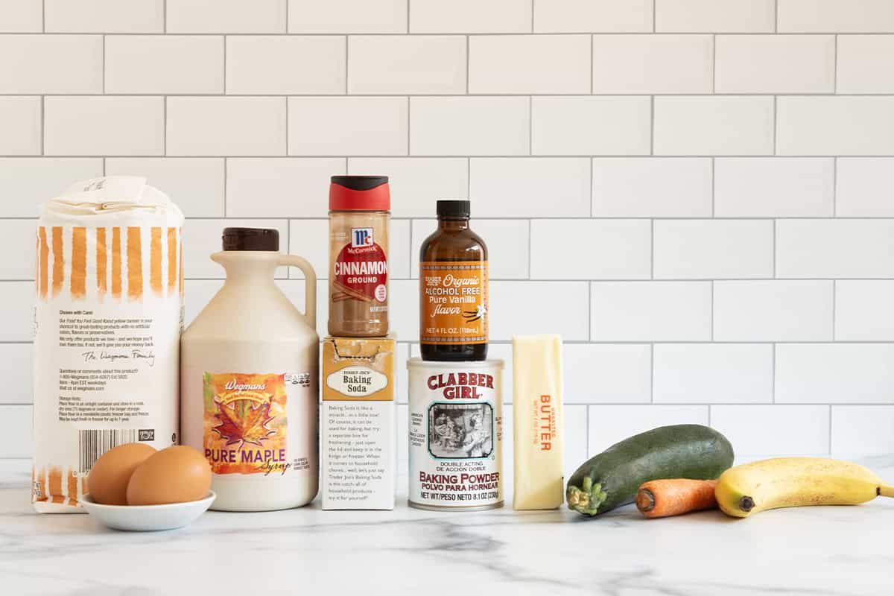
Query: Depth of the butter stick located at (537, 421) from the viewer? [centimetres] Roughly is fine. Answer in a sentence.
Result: The distance between the lens and the butter stick located at (537, 421) is 101 centimetres.
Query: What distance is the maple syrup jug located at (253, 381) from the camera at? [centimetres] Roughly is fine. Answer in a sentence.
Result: In this image, the depth of the maple syrup jug located at (253, 381) is roughly 98 centimetres.
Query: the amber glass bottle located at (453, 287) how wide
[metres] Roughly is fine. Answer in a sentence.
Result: From the image, the width of the amber glass bottle located at (453, 287) is estimated at 0.05 metres.
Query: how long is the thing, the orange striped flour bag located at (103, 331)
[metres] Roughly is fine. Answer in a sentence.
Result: Measured along its longest side, the orange striped flour bag located at (103, 331) is about 0.24 metres.
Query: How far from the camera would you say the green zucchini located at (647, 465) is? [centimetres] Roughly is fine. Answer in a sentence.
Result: Seen from the camera, the green zucchini located at (647, 465) lies at a depth of 100 centimetres.
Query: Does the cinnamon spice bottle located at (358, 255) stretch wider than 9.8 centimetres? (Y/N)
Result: N
